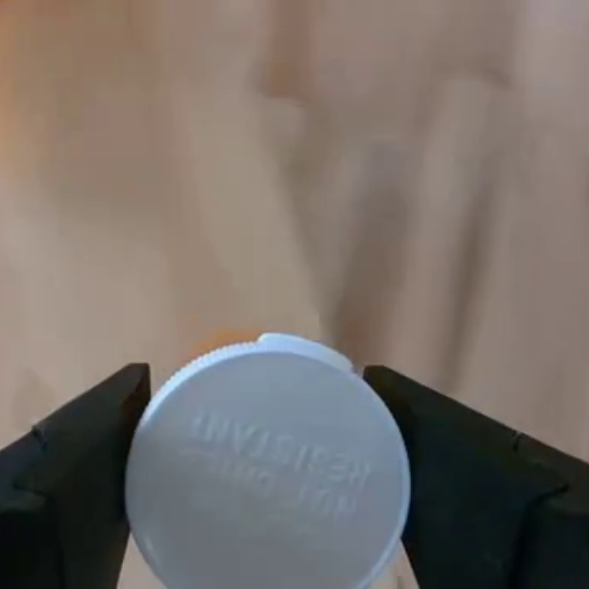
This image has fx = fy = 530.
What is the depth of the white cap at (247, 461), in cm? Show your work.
True span ≈ 4.1 cm
Edge pixels: (128, 461), (406, 461)
Span in pixels = 406 - 128 = 278 px
Distance from the camera = focal length * true span / span in pixels = 530 * 4.1 / 278 = 7.8 cm
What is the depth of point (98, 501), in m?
0.070
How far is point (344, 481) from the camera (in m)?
0.077
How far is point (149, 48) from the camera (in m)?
0.223
